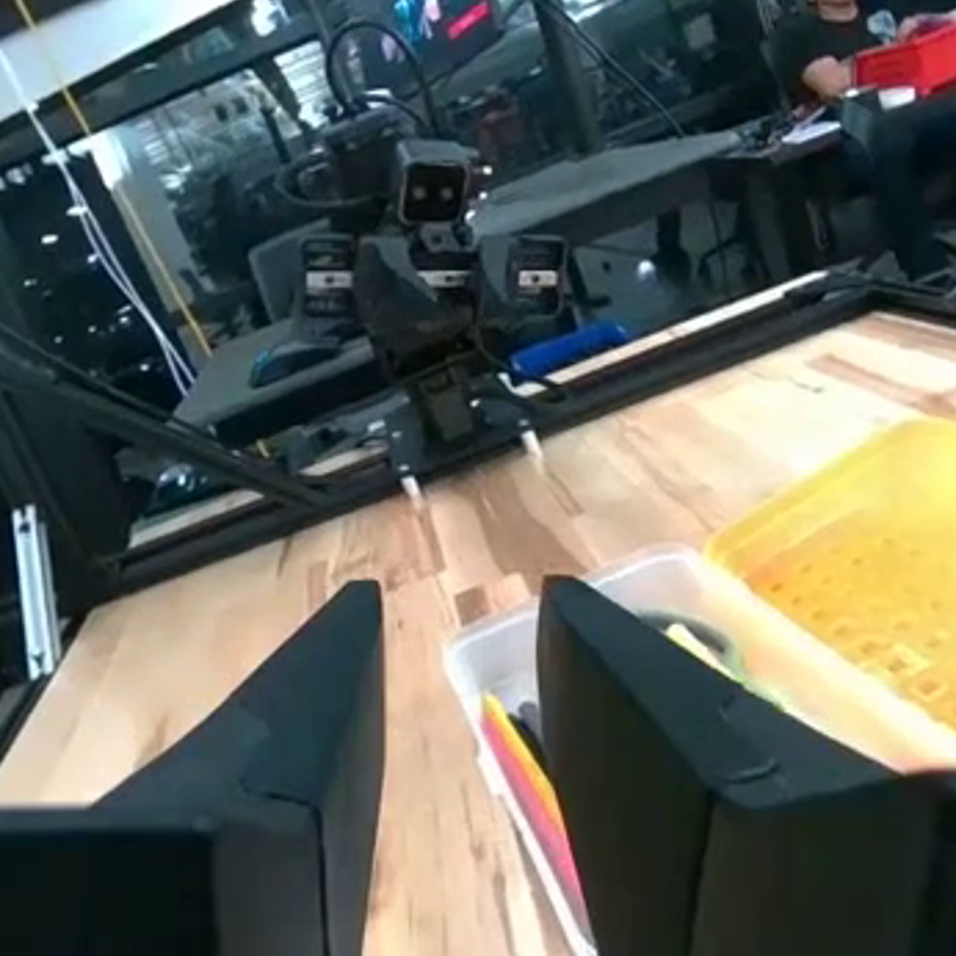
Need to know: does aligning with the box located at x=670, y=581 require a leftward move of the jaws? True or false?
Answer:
False.
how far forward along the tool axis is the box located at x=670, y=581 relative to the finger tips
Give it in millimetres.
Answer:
About 290 mm.
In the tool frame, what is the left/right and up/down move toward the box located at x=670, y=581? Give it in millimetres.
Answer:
133 mm to the right; 152 mm down.
